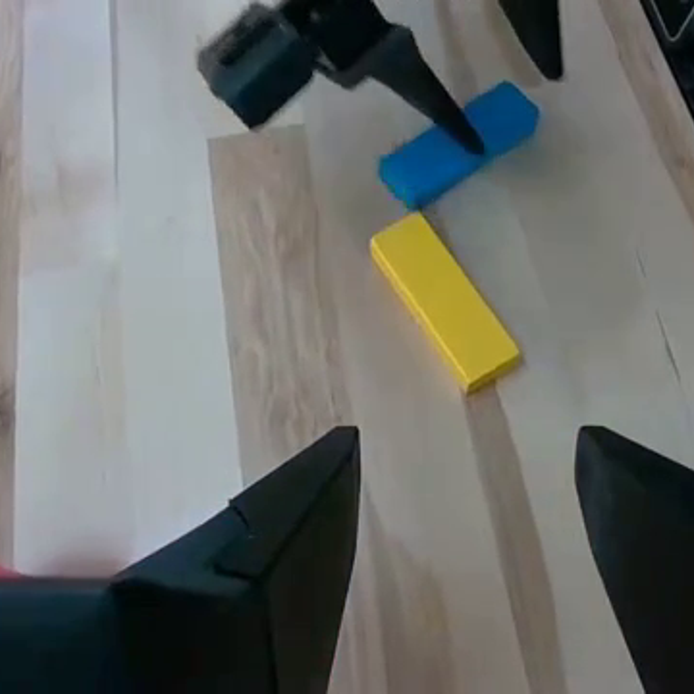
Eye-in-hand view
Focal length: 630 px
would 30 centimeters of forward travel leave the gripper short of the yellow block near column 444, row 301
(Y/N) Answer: N
